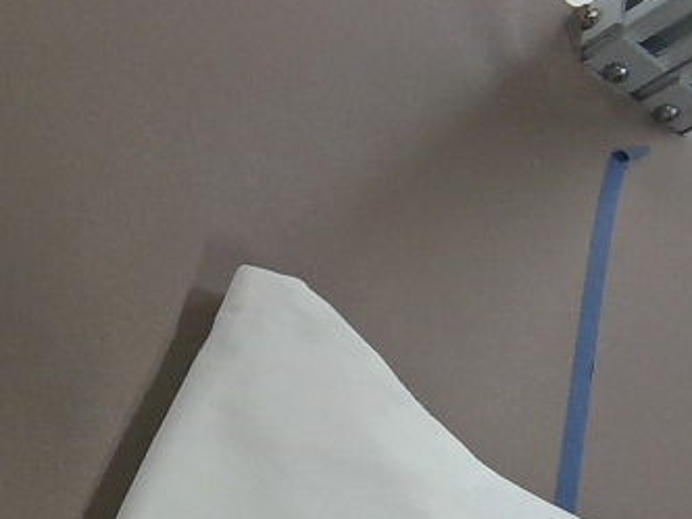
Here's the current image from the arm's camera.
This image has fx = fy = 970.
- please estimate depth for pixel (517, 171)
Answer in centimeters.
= 38.2
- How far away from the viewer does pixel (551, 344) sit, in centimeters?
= 36.1
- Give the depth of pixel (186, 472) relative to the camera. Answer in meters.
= 0.259
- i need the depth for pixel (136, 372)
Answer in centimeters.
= 26.2
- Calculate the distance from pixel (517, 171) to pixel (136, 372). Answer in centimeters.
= 18.4
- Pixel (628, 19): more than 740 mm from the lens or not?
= no
